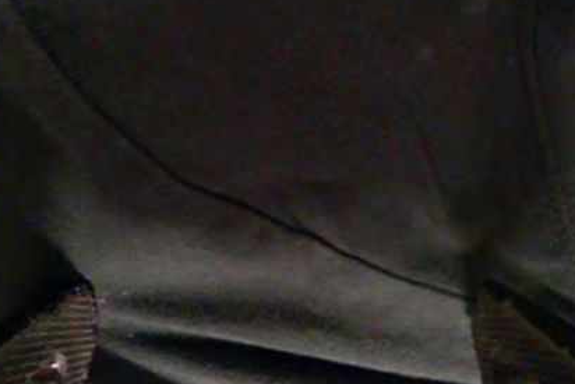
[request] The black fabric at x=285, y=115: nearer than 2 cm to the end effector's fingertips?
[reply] no
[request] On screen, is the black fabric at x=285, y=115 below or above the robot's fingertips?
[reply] above
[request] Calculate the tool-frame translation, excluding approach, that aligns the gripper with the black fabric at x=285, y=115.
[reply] 0.3 cm right / 3.9 cm up
